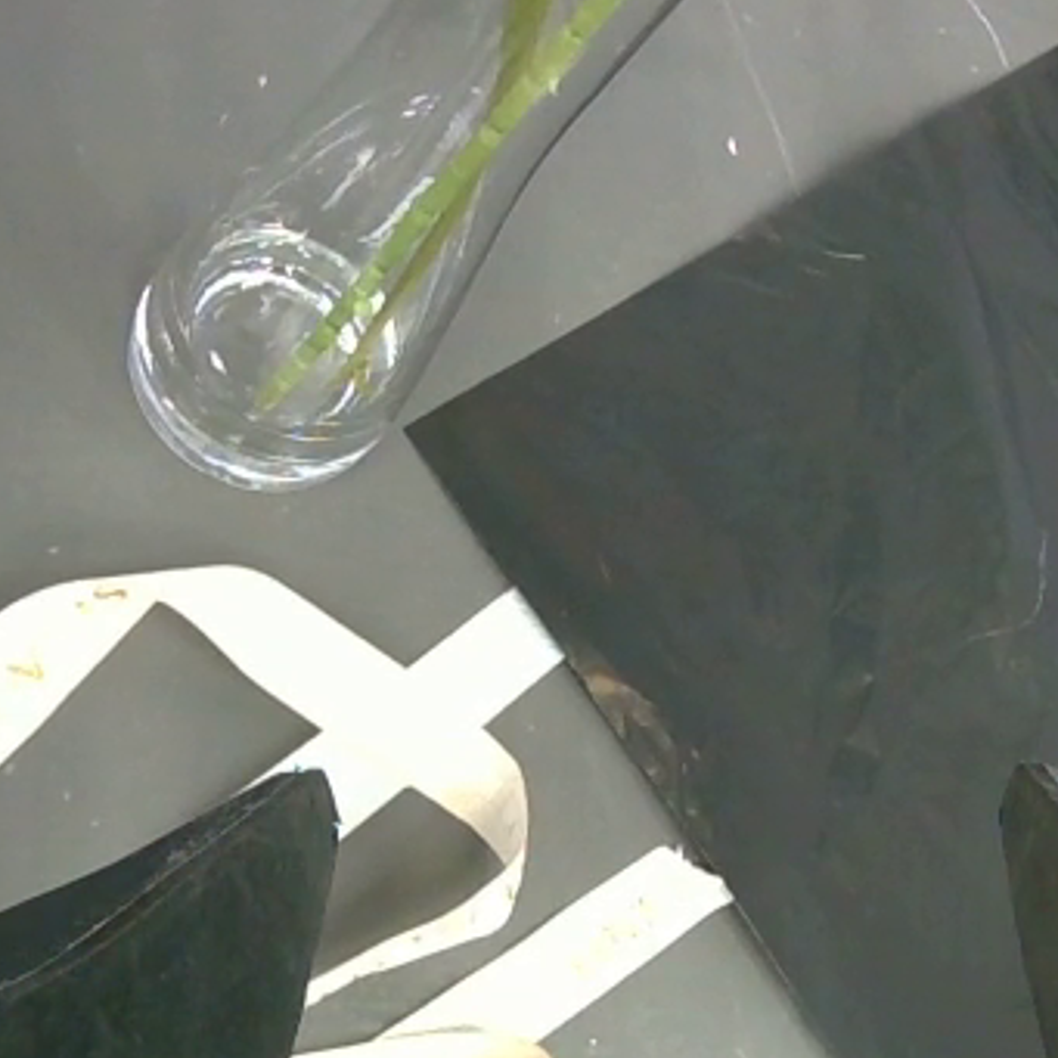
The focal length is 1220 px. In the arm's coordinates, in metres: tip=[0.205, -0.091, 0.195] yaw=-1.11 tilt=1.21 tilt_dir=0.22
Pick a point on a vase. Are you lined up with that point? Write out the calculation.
Vase: pixel (305, 352)
Where the gripper would land if lowered vertically: (271, 887)
Gap right in the image ~ -0.012 m (as if seen from straight overhead; perspective puts the point's pixel right of the landing spot)
Gap up in the image ~ 0.127 m
Image right, in the arm's axes = (cos(yaw), sin(yaw)) = (cos(-1.11), sin(-1.11)) = (0.445, -0.896)
Image up, in the arm's axes = (-sin(yaw), cos(yaw)) = (0.896, 0.445)
Move = gap right * image right + gap up * image up = -0.012 * (0.445, -0.896) + 0.127 * (0.896, 0.445) = (0.108, 0.067) m
Target = tip + move = (0.205, -0.091) + (0.108, 0.067) = (0.313, -0.024) m
Distance to move = sqrt(0.108**2 + 0.067**2) = 0.127 m
Lined up (within 0.02 m)? 0.127 >= 0.02, so no
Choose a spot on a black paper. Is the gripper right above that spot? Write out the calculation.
Black paper: pixel (829, 507)
Where the gripper would land if lowered vertically: (271, 887)
Gap right in the image ~ 0.179 m
Gap up in the image ~ 0.136 m
Image right, in the arm's axes = (cos(yaw), sin(yaw)) = (cos(-1.11), sin(-1.11)) = (0.445, -0.896)
Image up, in the arm's axes = (-sin(yaw), cos(yaw)) = (0.896, 0.445)
Move = gap right * image right + gap up * image up = 0.179 * (0.445, -0.896) + 0.136 * (0.896, 0.445) = (0.202, -0.100) m
Target = tip + move = (0.205, -0.091) + (0.202, -0.100) = (0.407, -0.191) m
Distance to move = sqrt(0.202**2 + (-0.100)**2) = 0.225 m
Lined up (within 0.02 m)? 0.225 >= 0.02, so no
